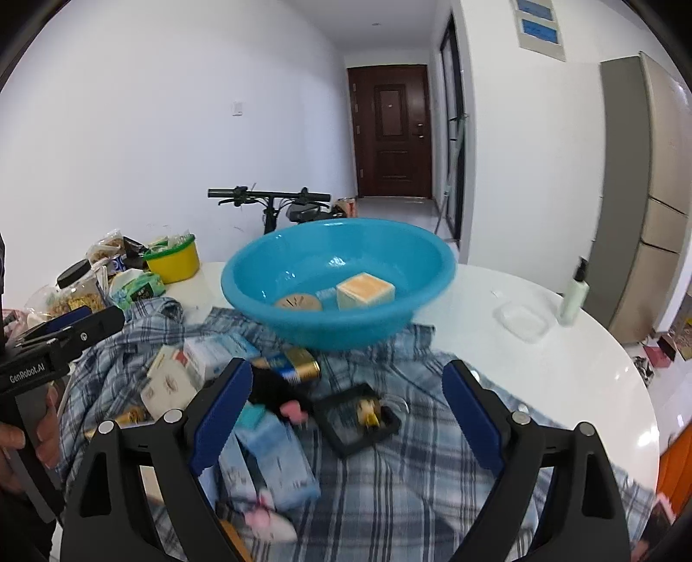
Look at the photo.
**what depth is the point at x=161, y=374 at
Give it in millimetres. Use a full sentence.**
Looking through the camera, the point at x=161, y=374 is about 245 millimetres away.

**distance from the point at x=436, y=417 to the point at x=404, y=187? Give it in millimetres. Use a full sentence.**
As the crow flies, the point at x=436, y=417 to the point at x=404, y=187 is 4055 millimetres.

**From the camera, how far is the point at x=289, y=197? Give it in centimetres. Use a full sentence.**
The camera sees the point at x=289, y=197 at a depth of 95.1 centimetres.

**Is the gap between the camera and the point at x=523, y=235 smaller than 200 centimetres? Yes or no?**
yes

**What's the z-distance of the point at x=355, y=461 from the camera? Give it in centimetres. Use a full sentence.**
From the viewpoint of this photo, the point at x=355, y=461 is 20.4 centimetres away.

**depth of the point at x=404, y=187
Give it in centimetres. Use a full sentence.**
The camera is separated from the point at x=404, y=187 by 381.8 centimetres.

